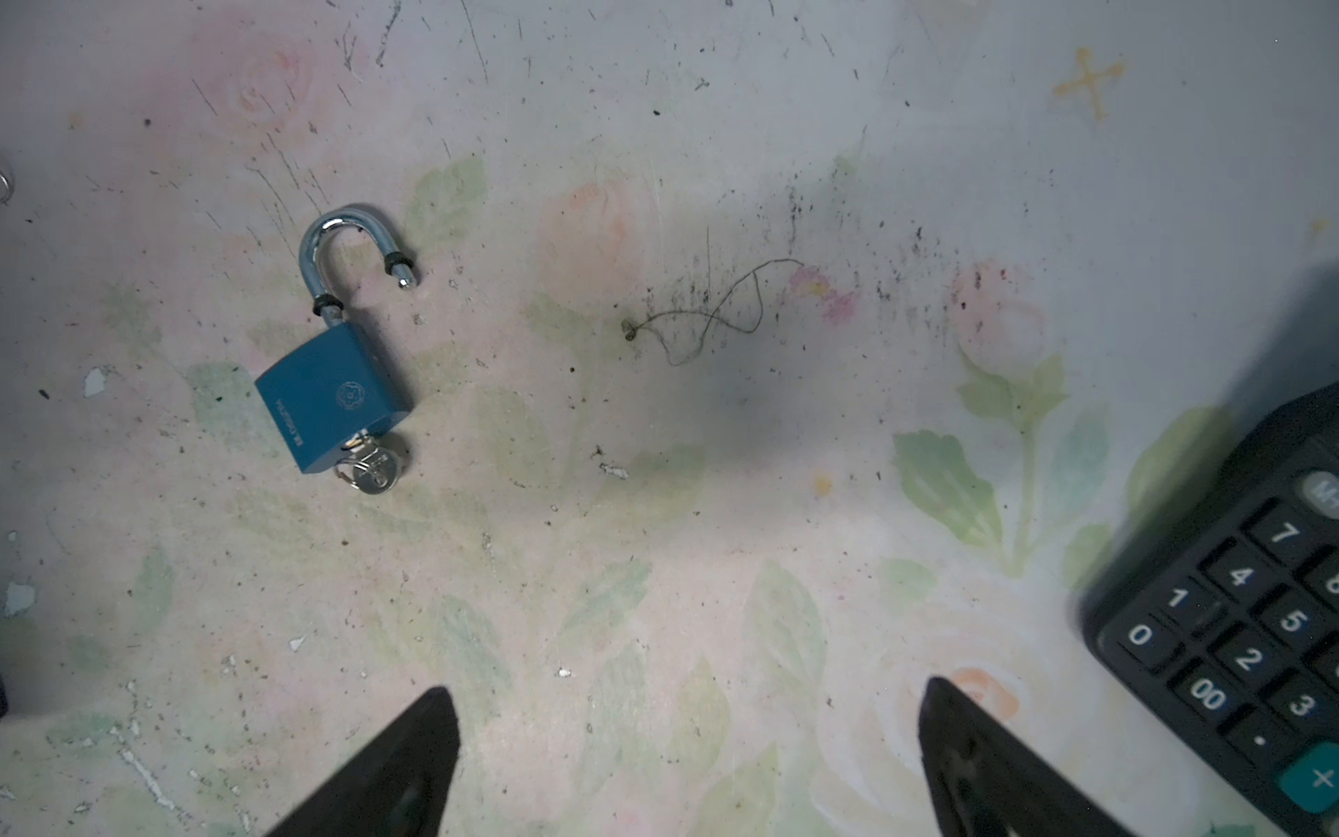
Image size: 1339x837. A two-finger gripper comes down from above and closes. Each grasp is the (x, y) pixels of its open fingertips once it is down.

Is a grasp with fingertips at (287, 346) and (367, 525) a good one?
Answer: Yes

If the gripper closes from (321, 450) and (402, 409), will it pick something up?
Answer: No

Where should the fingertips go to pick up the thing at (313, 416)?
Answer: [[289, 462], [425, 378]]

